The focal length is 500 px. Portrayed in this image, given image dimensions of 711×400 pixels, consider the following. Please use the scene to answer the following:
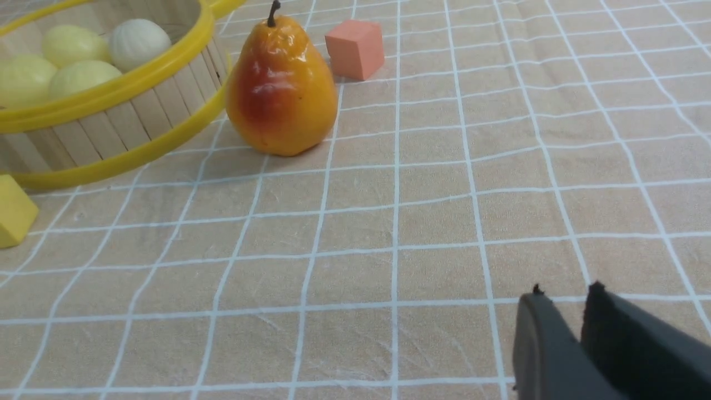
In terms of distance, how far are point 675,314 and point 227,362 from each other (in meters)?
0.216

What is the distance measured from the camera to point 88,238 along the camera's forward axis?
341 millimetres

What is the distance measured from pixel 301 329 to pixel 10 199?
0.758 ft

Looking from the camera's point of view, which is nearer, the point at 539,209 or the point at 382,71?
the point at 539,209

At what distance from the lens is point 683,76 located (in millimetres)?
366

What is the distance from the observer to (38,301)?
30.5 centimetres

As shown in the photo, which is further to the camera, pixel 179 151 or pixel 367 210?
pixel 179 151

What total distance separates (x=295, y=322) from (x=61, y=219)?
21.1 centimetres

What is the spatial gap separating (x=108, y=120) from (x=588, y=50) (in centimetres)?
37.3

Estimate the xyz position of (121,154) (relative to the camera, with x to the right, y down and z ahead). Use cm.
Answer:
(-18.3, -4.1, 37.9)

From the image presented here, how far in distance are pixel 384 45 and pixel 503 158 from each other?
7.83 inches

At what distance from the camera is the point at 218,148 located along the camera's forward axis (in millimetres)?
393

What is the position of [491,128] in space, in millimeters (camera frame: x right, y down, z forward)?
(89, -57, 358)

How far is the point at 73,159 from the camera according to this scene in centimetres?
36.6

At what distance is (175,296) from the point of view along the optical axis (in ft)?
0.948

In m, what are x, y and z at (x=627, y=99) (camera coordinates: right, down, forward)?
(0.185, -0.077, 0.358)

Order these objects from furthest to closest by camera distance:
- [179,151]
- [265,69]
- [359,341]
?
[179,151], [265,69], [359,341]

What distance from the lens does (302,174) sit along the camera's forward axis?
0.353 m

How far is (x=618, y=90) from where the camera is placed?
367 mm

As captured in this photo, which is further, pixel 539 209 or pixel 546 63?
pixel 546 63

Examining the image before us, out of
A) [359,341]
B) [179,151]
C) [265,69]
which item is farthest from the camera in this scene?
[179,151]

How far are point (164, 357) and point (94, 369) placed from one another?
38 millimetres

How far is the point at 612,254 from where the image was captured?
0.265 metres
